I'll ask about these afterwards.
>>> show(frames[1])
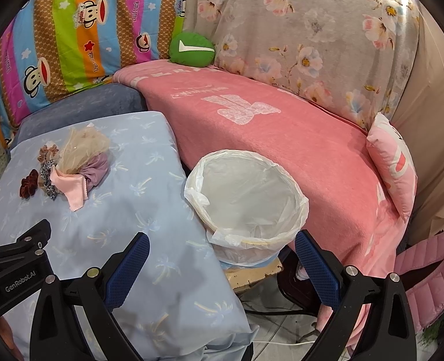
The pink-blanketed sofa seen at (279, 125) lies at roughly 54.7 cm from the camera.
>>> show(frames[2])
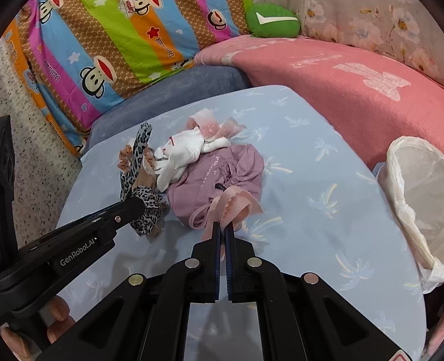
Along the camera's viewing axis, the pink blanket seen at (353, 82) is 28.5 cm out.
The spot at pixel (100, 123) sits 65.5 cm from the camera.
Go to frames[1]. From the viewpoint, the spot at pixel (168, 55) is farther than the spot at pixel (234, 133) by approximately 60.6 cm.
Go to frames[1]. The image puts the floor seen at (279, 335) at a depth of 66.0 cm.
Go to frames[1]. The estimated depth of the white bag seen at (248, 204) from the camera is 52.6 cm.
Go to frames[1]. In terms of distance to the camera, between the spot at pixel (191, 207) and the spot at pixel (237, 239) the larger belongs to the spot at pixel (191, 207).
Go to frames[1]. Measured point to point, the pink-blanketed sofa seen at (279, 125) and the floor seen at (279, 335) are 101.9 cm apart.
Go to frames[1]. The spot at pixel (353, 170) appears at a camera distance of 44.4 cm.
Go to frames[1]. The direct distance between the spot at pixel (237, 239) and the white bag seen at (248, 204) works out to 26.4 cm.
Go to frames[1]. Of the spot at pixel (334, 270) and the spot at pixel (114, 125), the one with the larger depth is the spot at pixel (114, 125).
